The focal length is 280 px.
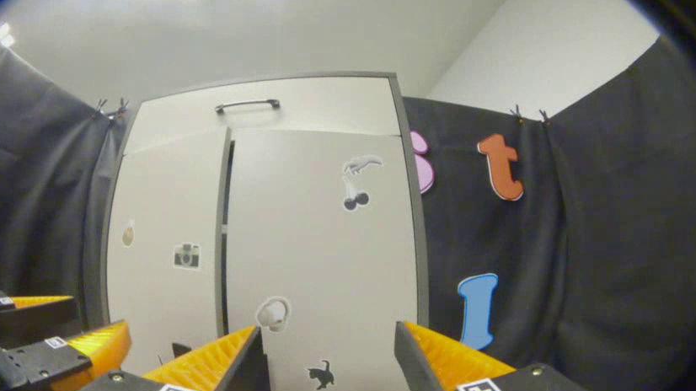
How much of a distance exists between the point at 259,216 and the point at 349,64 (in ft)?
5.812

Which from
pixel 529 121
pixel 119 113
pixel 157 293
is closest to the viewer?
pixel 157 293

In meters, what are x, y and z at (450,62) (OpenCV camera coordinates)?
(0.782, -1.128, 1.694)

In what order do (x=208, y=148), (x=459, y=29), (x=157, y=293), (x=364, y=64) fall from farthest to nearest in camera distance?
(x=364, y=64) > (x=459, y=29) > (x=208, y=148) > (x=157, y=293)

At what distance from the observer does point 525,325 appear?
2.148 feet

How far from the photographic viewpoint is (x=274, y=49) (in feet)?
4.672

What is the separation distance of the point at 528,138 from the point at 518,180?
224 millimetres

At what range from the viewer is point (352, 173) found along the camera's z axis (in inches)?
14.53

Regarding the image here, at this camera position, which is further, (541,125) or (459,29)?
(459,29)

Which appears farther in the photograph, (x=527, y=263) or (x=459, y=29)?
(x=459, y=29)

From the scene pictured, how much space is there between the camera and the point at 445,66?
5.719ft

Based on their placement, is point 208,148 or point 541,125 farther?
point 541,125

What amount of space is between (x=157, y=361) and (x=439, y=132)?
36.70 inches

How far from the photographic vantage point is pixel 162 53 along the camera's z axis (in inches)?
44.17

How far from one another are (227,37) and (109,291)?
1.590 metres

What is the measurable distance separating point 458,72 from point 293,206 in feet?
6.030

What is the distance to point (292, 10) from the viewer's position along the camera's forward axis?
3.910ft

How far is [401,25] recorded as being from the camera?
4.503 feet

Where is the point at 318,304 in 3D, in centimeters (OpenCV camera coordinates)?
(-3.4, 15.2, 30.5)

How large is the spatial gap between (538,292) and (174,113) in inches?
44.74

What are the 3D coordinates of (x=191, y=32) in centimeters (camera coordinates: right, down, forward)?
(-83.3, -107.2, 106.3)

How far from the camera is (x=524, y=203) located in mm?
760

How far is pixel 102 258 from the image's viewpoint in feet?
0.911
